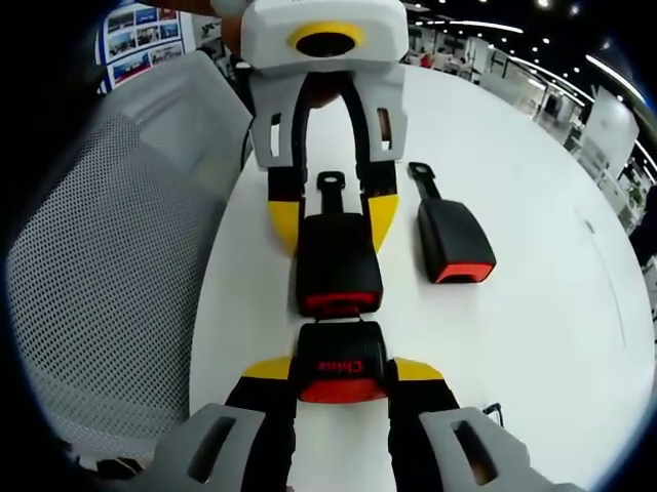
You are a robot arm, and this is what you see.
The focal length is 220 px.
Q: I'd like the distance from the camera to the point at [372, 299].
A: Approximately 13.4 centimetres
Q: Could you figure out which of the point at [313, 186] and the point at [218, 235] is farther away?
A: The point at [313, 186]
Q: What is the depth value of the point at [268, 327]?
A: Approximately 14.4 centimetres
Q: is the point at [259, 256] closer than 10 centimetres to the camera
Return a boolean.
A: False
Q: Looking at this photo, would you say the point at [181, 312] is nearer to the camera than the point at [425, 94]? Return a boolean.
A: True
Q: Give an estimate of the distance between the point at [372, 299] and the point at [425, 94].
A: Approximately 65.4 centimetres
